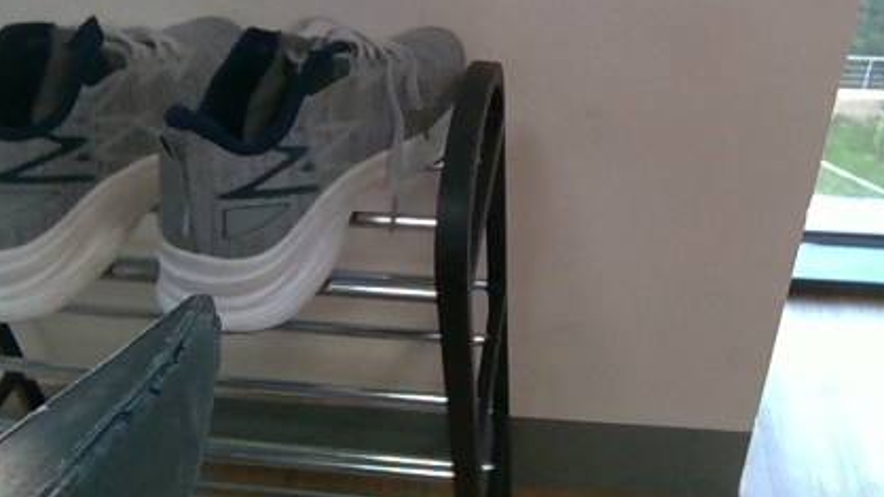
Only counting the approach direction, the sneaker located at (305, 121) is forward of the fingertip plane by 28.5 cm.
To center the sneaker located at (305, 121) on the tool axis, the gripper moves 10.5 cm left and 13.0 cm down.
